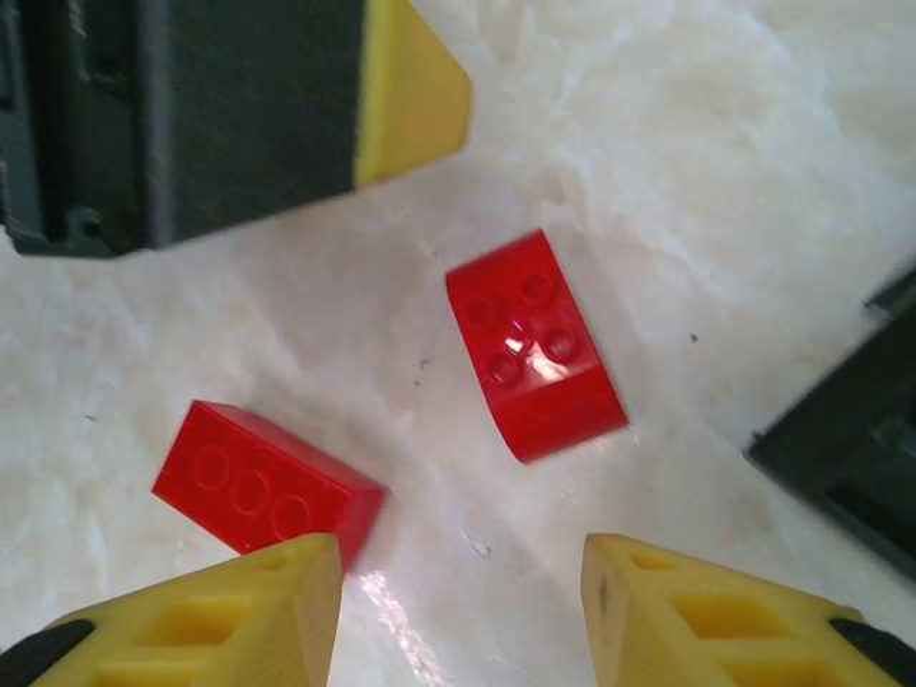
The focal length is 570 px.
For alignment with the glossy curved-top red lego at column 533, row 345, what lateral step should the arm take? I need it in cm.
right 1.9 centimetres
How far forward, along the gripper's axis, is the glossy curved-top red lego at column 533, row 345 from the tips of the jaws? I need it in cm.
about 6.4 centimetres
From the tips of the fingers, how far is it to the flat studded red lego at column 265, row 480? I need it in cm.
about 9.0 centimetres
If I want the jaws centered on the glossy curved-top red lego at column 533, row 345 vertically in the wrist view, how far up or down do I go? I need it in cm.
up 1.0 centimetres
